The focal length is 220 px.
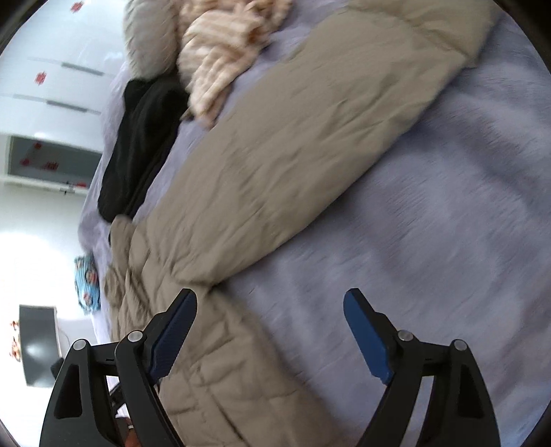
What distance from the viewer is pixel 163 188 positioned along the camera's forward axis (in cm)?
36.5

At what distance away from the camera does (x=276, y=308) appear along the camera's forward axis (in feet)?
0.553

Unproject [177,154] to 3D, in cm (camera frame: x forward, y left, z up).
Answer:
(34.1, 16.9, 12.3)

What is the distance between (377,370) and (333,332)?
78mm

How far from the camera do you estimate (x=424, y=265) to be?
0.357ft

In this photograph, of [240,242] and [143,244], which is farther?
[143,244]

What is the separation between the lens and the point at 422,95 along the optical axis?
0.314 feet

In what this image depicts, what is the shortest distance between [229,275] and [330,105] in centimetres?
16.2

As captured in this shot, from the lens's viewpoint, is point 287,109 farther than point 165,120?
No

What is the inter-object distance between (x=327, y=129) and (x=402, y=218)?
0.076m

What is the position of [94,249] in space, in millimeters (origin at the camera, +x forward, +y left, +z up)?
(734, 827, -108)

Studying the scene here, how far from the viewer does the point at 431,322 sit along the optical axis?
97mm

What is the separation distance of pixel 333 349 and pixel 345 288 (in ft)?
0.151

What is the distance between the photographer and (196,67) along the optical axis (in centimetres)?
29.4

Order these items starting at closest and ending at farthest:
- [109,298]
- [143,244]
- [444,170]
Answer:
[444,170] → [143,244] → [109,298]

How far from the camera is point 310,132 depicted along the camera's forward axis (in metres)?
0.143

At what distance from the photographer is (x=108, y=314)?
1.797 ft

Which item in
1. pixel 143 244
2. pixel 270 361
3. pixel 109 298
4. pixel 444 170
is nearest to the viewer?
pixel 444 170

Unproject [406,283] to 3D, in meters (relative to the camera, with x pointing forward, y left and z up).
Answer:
(0.114, -0.082, -0.036)

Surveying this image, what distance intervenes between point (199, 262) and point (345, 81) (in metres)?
0.202

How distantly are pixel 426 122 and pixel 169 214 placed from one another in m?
0.280

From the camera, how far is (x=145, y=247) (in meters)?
0.274

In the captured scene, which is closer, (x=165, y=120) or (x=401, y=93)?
(x=401, y=93)
